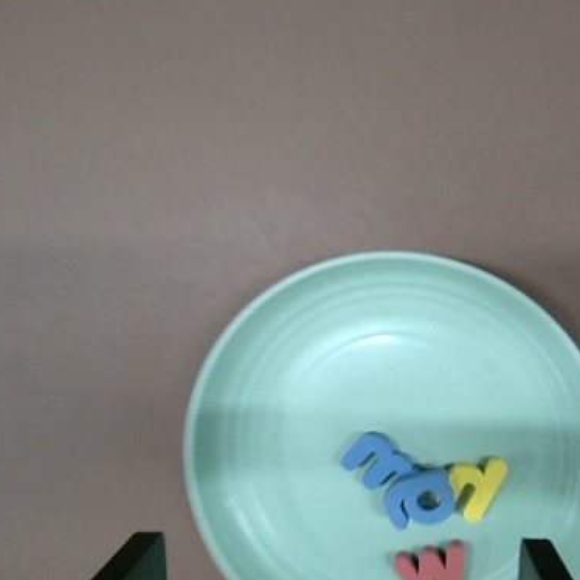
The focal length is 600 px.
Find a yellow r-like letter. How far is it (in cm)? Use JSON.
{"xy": [478, 487], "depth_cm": 28.8}
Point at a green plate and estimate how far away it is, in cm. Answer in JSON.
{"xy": [269, 366], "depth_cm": 29.7}
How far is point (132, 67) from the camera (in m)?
0.30
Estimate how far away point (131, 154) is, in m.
0.30
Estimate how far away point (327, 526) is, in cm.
30.8
